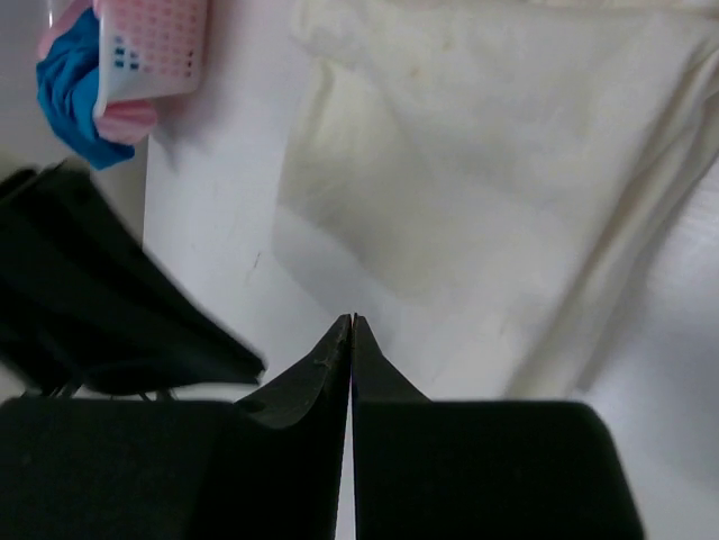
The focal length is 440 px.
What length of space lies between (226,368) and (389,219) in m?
0.126

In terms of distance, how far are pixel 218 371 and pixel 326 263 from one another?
0.151m

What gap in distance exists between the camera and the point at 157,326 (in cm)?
19.4

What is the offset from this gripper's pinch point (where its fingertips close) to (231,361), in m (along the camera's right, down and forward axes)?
(-0.059, 0.026, 0.059)

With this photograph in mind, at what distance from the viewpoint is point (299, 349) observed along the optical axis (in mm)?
391

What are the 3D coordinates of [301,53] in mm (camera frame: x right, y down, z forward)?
(-53, -167, 343)

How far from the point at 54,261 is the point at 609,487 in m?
0.203

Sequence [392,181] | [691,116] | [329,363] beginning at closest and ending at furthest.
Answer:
[329,363], [691,116], [392,181]

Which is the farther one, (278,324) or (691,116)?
(278,324)

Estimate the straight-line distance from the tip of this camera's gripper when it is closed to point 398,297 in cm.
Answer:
14.3

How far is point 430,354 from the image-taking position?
27.2 centimetres

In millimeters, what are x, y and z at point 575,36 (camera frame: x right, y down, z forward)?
(80, -89, 169)

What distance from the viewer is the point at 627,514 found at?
2.9cm

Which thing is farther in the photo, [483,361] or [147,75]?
[147,75]

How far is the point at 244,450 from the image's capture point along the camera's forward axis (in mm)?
39

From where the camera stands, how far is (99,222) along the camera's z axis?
18.9 centimetres

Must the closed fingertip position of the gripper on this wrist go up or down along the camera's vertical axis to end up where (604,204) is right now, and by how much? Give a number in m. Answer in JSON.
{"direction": "up", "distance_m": 0.043}

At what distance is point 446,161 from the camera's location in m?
0.222

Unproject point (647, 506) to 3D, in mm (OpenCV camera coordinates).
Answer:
(126, 109, 197)

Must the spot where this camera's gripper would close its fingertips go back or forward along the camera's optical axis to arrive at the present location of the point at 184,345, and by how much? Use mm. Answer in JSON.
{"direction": "forward", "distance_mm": 51}

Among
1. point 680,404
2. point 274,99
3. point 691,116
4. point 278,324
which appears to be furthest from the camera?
point 278,324

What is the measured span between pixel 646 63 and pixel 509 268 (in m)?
0.093

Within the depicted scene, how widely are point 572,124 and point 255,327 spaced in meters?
0.357

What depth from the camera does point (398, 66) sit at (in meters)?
0.222

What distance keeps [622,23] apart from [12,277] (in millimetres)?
247

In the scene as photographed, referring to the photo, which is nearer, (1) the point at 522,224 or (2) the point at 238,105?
(1) the point at 522,224

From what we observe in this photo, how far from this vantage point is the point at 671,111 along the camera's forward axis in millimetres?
153
